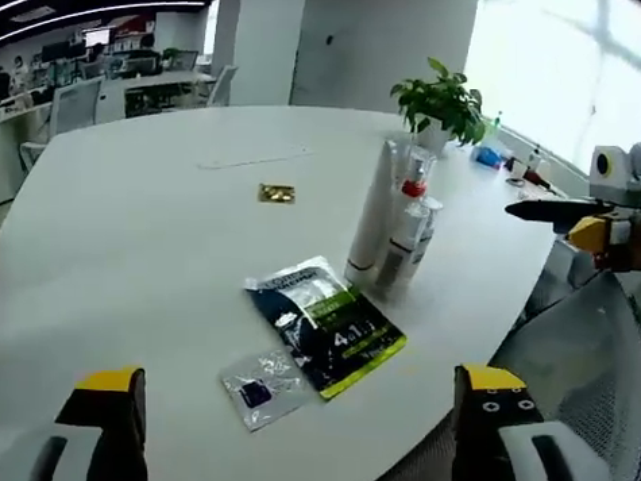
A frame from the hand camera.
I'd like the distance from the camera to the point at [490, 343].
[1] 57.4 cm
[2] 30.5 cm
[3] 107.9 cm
2
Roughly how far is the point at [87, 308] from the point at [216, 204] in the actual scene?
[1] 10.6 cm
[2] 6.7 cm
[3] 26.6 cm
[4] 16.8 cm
3
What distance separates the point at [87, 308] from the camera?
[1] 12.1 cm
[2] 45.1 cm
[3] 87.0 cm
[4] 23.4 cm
4
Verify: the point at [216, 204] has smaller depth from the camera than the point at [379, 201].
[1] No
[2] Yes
1
